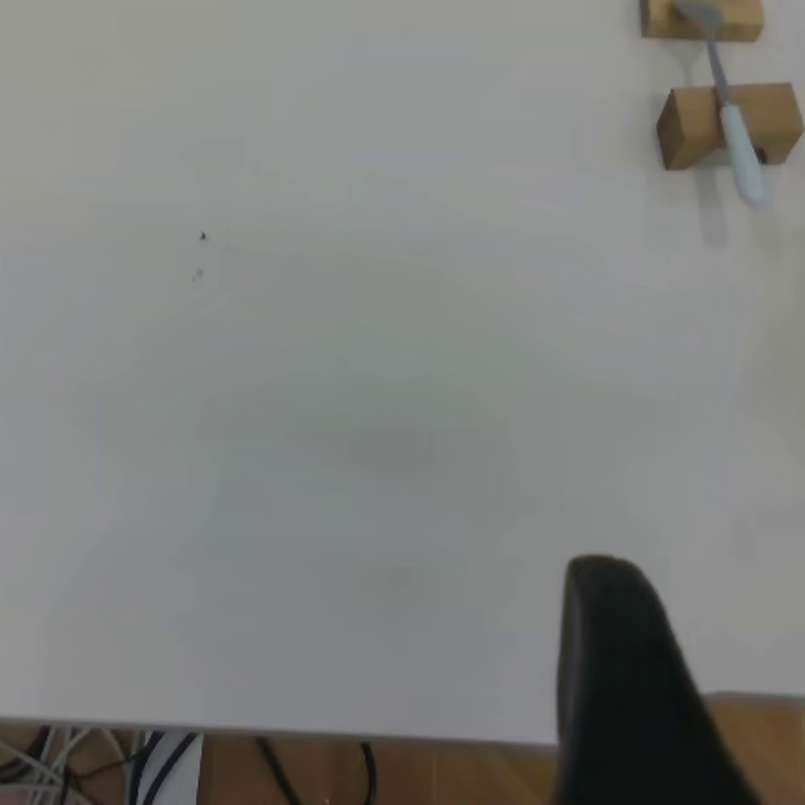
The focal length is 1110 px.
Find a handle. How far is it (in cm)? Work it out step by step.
Location: (744, 160)
Edge pixels: (730, 103), (756, 207)
Apparent size = √((756 − 730)² + (207 − 103)²) = 107 px
Physical size ≈ 5.3 cm
Depth = focal length × physical size / apparent size = 1110 × 5.3 / 107 = 55.0 cm
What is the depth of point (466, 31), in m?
0.619
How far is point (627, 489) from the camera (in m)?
0.502
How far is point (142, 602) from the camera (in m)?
0.477
